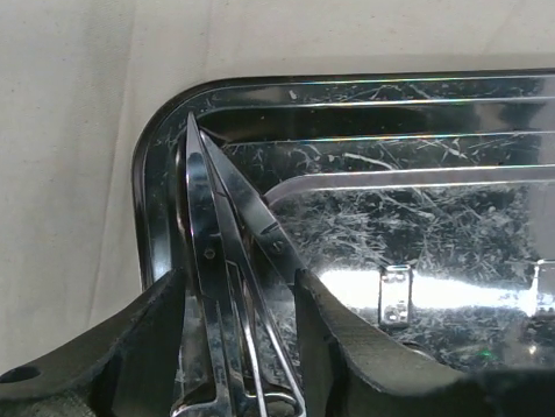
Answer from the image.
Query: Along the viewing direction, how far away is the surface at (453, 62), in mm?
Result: 157 millimeters
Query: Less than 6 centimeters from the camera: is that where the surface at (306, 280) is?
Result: no
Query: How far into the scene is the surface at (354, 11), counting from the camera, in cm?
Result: 15.2 centimeters
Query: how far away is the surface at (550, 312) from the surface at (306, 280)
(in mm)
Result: 110 millimeters
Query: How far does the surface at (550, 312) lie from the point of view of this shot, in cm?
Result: 17.8 centimeters
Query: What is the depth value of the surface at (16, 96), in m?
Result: 0.152 meters
